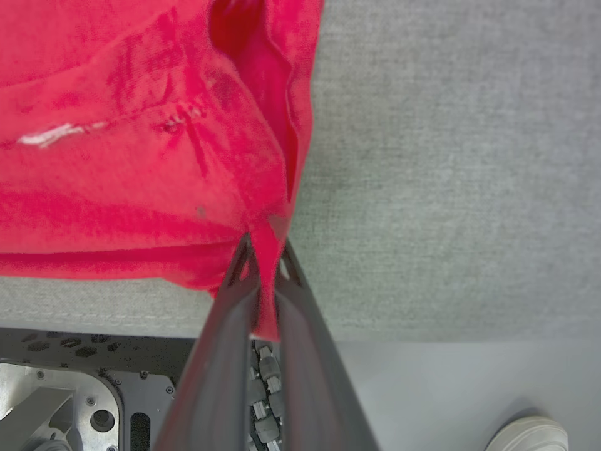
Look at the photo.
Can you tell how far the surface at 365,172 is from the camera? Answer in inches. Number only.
4.1
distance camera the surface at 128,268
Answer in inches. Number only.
4.3
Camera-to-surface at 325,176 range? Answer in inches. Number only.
4.0
